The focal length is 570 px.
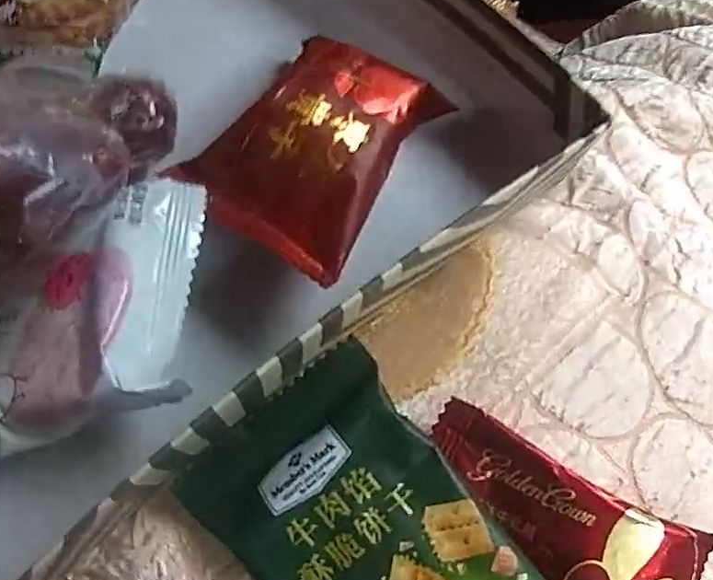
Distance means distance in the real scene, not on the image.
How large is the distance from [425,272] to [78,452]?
3.75 inches

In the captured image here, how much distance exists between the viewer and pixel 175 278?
11.9 cm

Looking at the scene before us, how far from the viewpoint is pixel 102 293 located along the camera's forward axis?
111 millimetres

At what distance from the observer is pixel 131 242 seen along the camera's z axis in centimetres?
11.6

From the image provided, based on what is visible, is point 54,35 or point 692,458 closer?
point 692,458

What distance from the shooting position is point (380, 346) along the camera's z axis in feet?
0.452

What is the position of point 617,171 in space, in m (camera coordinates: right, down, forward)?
(0.082, -0.042, 0.166)

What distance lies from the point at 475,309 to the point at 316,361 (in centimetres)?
4.6

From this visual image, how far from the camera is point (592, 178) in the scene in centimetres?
16.4

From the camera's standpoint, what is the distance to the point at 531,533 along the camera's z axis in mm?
113

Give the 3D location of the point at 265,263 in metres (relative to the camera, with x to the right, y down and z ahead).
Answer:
(-0.023, -0.007, 0.145)

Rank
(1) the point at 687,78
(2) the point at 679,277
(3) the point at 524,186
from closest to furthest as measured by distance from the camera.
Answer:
1. (3) the point at 524,186
2. (2) the point at 679,277
3. (1) the point at 687,78

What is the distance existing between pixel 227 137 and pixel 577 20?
57.1 centimetres

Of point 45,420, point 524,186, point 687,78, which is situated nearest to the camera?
point 45,420

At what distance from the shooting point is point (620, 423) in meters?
0.132

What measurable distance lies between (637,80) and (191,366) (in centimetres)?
18.7

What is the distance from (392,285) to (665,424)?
85mm

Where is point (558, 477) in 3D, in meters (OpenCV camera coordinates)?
(0.045, 0.040, 0.114)

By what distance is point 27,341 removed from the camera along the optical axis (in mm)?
112

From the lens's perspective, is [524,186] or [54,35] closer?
[524,186]

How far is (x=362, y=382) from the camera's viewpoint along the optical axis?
0.388 ft

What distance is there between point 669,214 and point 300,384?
131 millimetres
